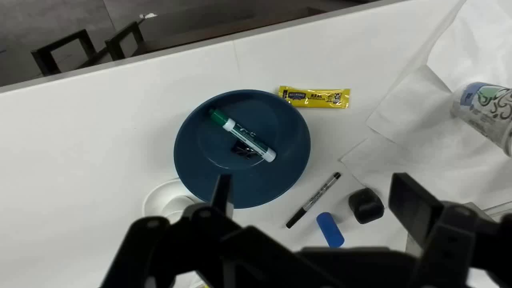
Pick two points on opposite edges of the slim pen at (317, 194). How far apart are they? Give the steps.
Actual span ≈ 13.8 cm
Endpoints: (286, 227), (339, 172)
Span in the image = sqrt((339 - 286)^2 + (227 - 172)^2) = 76 px
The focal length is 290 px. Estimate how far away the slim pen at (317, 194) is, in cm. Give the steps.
Depth = focal length * actual span / span in the image = 290 * 13.8 / 76 = 52.7 cm
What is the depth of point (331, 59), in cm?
40.4
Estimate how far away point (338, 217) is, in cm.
55.5
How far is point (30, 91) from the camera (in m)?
0.357
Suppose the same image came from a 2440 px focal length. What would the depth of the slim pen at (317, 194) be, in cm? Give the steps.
Depth = focal length * actual span / span in the image = 2440 * 13.8 / 76 = 443.1 cm
